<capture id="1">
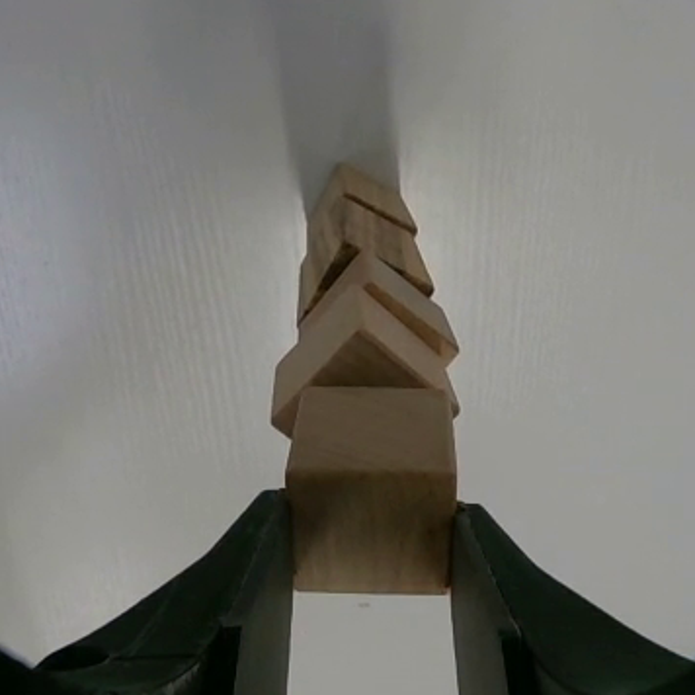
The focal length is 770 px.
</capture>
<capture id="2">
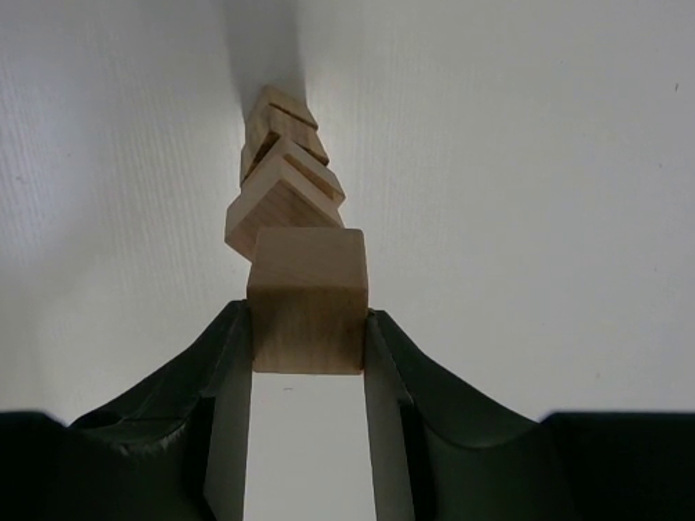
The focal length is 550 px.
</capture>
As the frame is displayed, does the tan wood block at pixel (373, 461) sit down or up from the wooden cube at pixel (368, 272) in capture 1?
Down.
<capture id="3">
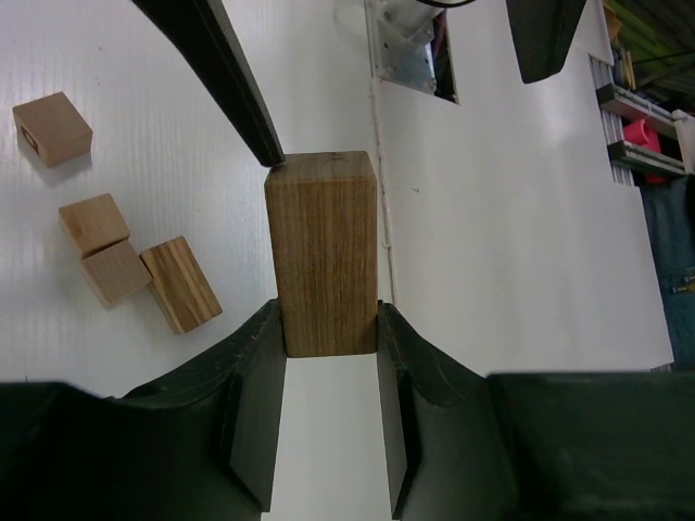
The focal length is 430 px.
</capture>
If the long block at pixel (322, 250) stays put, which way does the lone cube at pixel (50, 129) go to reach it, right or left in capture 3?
Right.
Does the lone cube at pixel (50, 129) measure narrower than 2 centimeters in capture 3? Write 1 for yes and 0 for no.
0
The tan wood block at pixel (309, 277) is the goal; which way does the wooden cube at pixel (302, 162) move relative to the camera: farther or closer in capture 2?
Closer.
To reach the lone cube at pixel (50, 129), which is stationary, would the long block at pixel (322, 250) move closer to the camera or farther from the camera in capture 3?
Farther.
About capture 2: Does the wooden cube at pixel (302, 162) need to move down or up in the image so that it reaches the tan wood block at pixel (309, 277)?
Down.
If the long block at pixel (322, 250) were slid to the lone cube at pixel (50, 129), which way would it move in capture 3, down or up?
Up.
